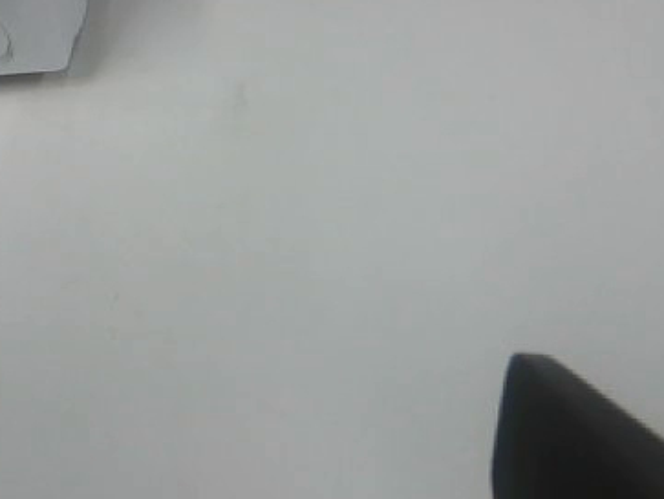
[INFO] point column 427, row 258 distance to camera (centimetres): 43.8
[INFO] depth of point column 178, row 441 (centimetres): 38.5
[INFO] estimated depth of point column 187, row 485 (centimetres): 37.3
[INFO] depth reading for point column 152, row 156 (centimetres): 48.8
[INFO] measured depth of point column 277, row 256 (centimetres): 44.2
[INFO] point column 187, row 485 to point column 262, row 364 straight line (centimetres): 6.1
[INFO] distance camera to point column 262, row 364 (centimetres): 40.6
